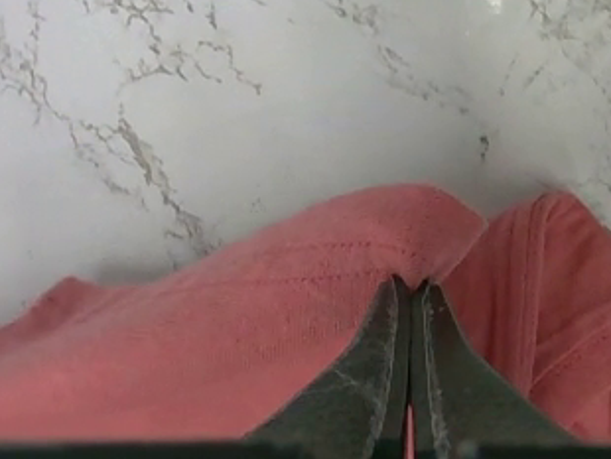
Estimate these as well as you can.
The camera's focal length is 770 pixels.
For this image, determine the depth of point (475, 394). approx. 9.1 cm
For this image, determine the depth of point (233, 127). approx. 28.9 cm
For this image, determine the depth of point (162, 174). approx. 29.7 cm
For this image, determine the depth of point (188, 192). approx. 29.3 cm
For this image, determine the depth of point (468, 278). approx. 24.9 cm
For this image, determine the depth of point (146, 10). approx. 30.3 cm
